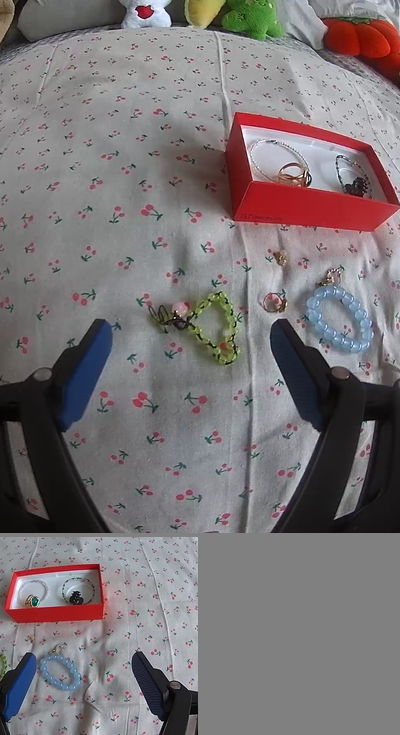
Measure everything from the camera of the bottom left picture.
Question: Give me the width of the red box at 56,613, please. A rough figure will do.
Answer: I'd put it at 109 mm.

Question: What's the distance to the red box at 56,613 from the camera position? A rough figure will do.
Answer: The depth is 271 mm.

